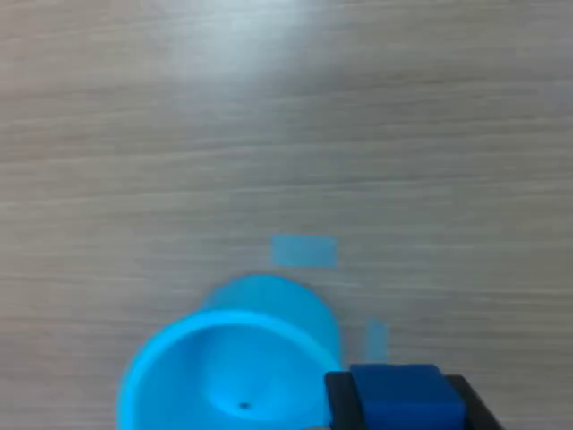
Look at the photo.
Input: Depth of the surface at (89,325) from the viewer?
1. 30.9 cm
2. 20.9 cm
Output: 1
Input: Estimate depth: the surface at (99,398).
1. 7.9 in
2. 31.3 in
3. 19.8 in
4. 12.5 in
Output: 4
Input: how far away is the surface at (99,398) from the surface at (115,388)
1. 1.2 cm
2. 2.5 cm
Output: 1
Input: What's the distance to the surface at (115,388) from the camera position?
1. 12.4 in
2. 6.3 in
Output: 1
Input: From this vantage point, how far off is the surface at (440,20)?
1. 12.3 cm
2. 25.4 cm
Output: 2
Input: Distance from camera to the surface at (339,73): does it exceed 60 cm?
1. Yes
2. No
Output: 2
